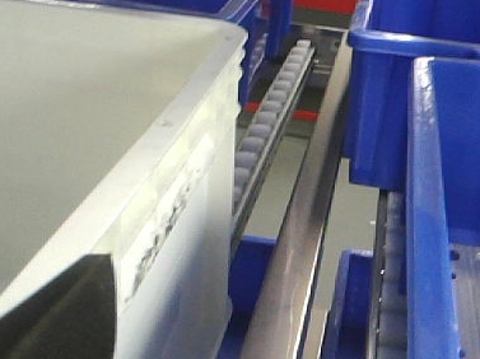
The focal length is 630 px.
Give the lateral move that would center the gripper on the bin @ (23, 121). Give it in mm. Positive means left. Answer: 197
I need the approach-axis distance from the fingertips to the bin @ (23, 121). Give it in mm. Answer: 310
